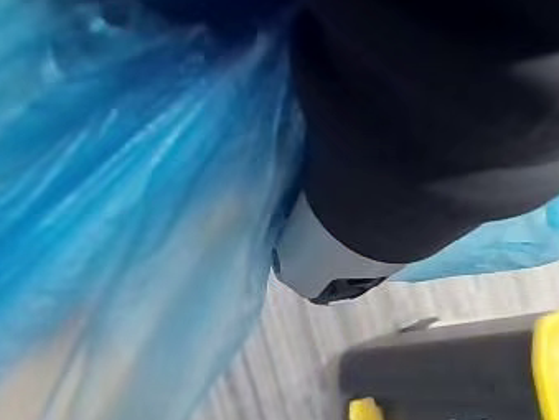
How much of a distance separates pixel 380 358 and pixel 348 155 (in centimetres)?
87.8

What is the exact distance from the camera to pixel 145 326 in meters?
0.13

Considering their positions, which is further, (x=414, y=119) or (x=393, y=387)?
(x=393, y=387)

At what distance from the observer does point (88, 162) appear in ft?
0.32

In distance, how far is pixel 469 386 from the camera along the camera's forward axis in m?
0.76

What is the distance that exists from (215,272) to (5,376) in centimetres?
4.7

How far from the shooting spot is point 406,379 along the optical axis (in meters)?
0.85

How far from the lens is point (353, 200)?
0.308 feet

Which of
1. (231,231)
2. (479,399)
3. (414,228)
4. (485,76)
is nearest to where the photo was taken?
(485,76)

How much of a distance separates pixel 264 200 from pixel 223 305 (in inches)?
1.39

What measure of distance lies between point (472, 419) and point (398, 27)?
0.83 m

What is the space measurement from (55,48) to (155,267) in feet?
0.17

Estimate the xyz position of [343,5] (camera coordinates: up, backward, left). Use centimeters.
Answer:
(2.8, -6.7, -0.9)

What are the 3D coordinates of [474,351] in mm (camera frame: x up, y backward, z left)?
(-219, -753, -301)

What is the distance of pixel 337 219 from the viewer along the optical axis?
10.1 centimetres

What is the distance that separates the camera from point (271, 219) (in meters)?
0.12

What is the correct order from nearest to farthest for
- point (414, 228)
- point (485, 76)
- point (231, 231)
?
point (485, 76), point (414, 228), point (231, 231)

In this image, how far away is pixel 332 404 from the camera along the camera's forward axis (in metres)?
0.92

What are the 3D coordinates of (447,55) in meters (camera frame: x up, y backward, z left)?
(0.020, -0.062, -0.022)

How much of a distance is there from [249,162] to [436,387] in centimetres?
80.4

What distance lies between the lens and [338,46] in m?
0.07
